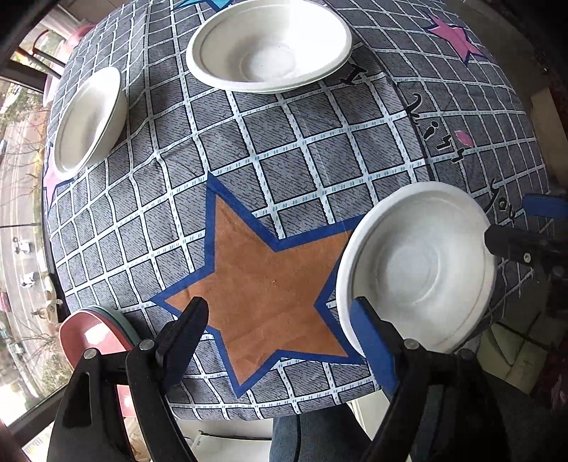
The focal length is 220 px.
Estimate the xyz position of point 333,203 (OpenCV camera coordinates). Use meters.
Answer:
(0.042, -0.031, 0.171)

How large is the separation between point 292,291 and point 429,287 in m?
0.13

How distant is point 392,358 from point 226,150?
0.19 m

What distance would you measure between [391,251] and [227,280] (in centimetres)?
14.0

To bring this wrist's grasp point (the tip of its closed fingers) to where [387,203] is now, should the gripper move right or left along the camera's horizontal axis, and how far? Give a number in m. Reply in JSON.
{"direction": "right", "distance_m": 0.071}

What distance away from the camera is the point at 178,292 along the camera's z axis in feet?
0.62

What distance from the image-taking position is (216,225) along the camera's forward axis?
18.2 centimetres

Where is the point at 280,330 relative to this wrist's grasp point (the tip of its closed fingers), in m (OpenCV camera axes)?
(0.000, 0.043, 0.054)

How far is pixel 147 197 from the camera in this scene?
18.5cm

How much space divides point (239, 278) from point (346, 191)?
115mm

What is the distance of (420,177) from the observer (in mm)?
159

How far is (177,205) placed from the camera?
0.18 metres

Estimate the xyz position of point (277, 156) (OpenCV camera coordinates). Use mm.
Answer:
(-4, -71, 172)

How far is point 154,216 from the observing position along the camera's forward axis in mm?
186

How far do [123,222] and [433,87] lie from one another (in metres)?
0.36

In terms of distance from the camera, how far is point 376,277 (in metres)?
0.17

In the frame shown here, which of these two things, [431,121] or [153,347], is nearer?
[153,347]

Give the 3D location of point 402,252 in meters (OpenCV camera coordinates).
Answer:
(0.100, 0.008, 0.162)

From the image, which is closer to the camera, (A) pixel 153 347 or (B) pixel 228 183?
(A) pixel 153 347

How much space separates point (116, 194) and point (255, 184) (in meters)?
0.16

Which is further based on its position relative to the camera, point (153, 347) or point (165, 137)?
point (165, 137)

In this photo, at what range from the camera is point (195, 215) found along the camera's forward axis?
0.599 feet

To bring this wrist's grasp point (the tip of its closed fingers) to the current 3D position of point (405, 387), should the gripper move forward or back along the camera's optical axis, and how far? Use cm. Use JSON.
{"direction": "back", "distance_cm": 8.3}

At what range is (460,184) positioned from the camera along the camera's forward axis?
0.512 ft

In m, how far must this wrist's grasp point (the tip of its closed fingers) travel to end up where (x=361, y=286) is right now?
0.07
